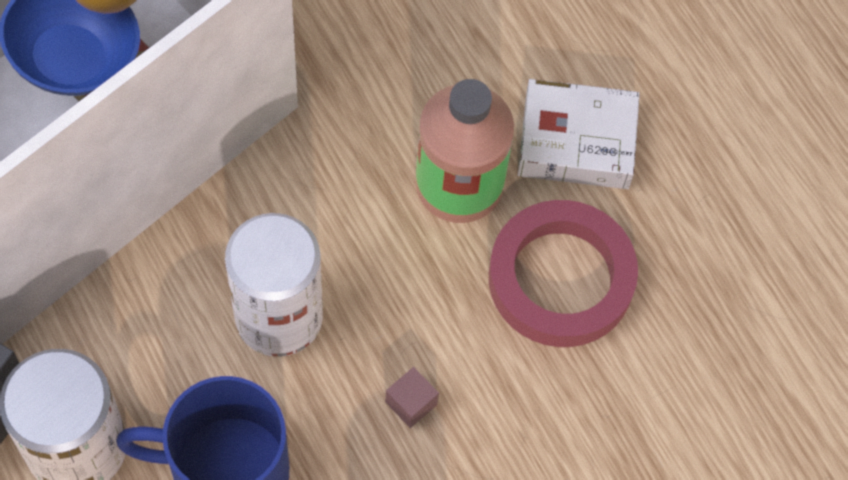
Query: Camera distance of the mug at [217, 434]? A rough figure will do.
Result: approx. 1.3 meters
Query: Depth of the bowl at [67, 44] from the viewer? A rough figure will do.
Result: approx. 1.3 meters
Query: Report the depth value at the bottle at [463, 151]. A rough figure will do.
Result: approx. 1.3 meters
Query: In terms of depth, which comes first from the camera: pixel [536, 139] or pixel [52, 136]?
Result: pixel [52, 136]
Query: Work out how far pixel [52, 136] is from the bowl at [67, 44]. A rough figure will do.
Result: approx. 0.2 meters
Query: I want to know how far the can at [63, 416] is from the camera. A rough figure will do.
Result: approx. 1.2 meters
